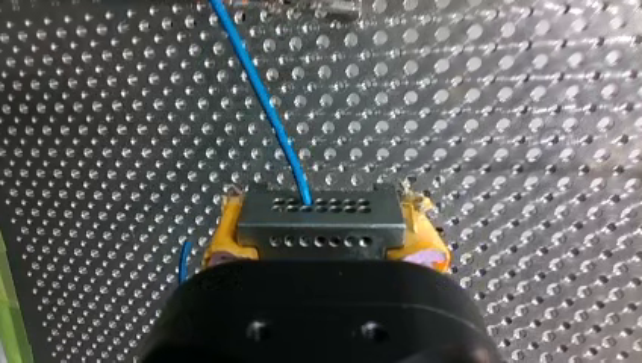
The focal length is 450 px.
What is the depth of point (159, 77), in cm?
36.3
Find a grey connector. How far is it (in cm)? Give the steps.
Pixel: (303, 235)
Endpoints: (238, 227), (404, 223)
Apparent span = sqrt((404 - 238)^2 + (227 - 223)^2) = 166 px
Real span: about 4.2 cm
Depth = focal length * real span / apparent span = 450 * 4.2 / 166 = 11.4 cm
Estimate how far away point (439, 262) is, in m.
0.12
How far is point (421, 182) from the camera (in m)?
0.33
